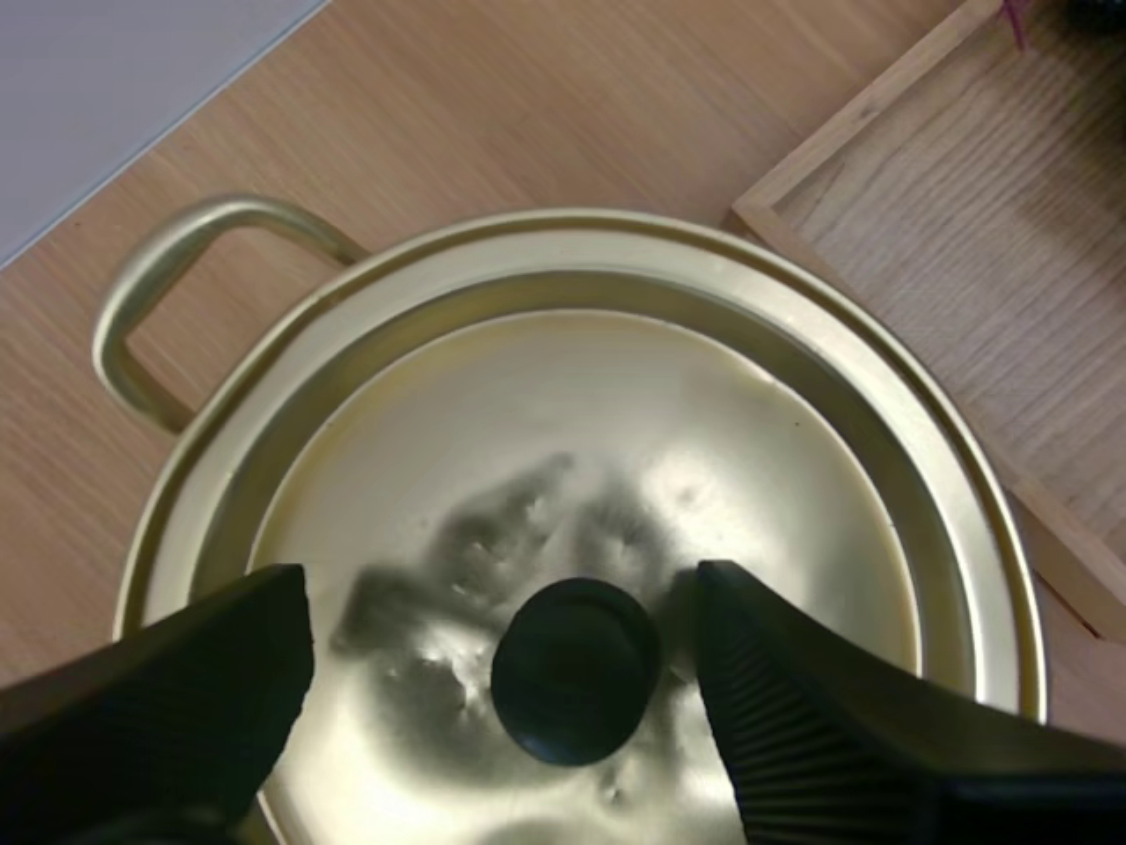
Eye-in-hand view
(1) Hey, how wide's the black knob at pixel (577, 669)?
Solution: 0.024 m.
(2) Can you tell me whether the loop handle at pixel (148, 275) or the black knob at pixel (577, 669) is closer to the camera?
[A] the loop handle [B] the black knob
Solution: B
